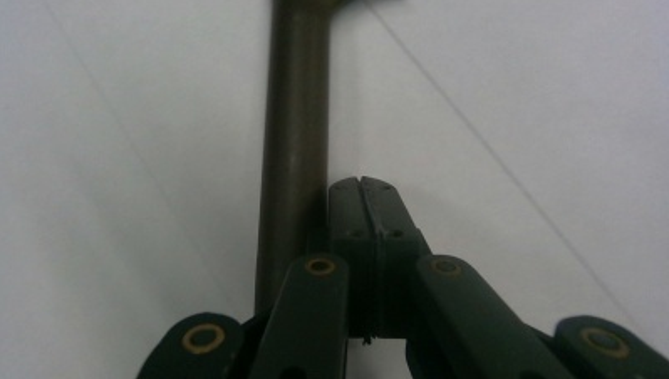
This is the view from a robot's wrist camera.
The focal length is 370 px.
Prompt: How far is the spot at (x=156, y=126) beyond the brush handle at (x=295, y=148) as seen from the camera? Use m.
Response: The difference in camera distance, the spot at (x=156, y=126) minus the brush handle at (x=295, y=148), is 0.028 meters.

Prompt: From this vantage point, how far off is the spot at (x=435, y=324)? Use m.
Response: Seen from the camera, the spot at (x=435, y=324) lies at a depth of 0.060 meters.

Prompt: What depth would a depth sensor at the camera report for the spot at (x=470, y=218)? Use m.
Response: The estimated depth of the spot at (x=470, y=218) from the camera is 0.111 meters.

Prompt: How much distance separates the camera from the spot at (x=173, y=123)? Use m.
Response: Measured from the camera, the spot at (x=173, y=123) is 0.122 meters away.

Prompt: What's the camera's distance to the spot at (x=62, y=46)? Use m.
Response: Measured from the camera, the spot at (x=62, y=46) is 0.129 meters away.

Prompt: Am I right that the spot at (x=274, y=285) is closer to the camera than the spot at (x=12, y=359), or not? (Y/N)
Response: Y.

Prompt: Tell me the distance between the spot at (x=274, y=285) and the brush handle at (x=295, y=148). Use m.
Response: A string stretched from the spot at (x=274, y=285) to the brush handle at (x=295, y=148) would measure 0.035 meters.

